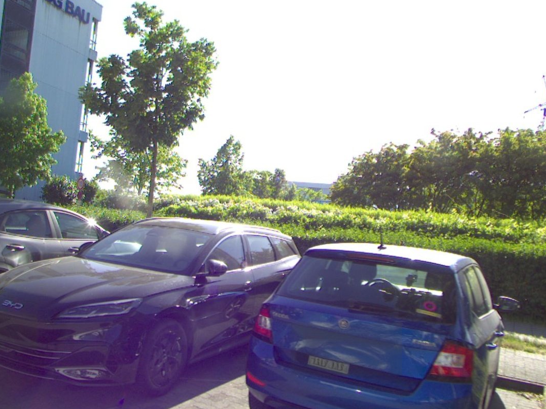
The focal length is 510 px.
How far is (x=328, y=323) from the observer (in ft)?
10.9

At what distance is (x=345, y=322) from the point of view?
3.26m

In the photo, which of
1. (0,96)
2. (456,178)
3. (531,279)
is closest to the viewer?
(531,279)

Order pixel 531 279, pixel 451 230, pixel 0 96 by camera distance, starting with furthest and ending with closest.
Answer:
pixel 0 96, pixel 451 230, pixel 531 279

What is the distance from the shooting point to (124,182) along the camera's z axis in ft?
83.3

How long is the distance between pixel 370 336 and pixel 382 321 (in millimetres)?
118

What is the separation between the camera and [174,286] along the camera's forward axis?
4.41 metres

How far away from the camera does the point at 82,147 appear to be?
149 feet

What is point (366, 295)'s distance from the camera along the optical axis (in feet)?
11.4

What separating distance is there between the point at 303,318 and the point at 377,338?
497 millimetres

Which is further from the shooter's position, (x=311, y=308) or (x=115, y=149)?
(x=115, y=149)

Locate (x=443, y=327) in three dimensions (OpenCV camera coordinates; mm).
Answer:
(1032, 729, 3150)

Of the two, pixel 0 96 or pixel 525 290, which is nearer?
pixel 525 290

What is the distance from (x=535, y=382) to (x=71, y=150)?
43.4 m

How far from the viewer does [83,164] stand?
44779mm

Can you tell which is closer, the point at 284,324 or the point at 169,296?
the point at 284,324

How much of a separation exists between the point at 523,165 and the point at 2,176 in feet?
97.2

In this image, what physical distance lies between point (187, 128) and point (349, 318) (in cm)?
899

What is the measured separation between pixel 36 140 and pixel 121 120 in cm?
2679

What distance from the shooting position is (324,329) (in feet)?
10.9

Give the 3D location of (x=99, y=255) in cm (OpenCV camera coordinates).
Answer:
(-186, 53, 530)

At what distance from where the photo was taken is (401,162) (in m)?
28.9

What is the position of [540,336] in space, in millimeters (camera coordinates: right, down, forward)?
(4686, 2264, 9222)
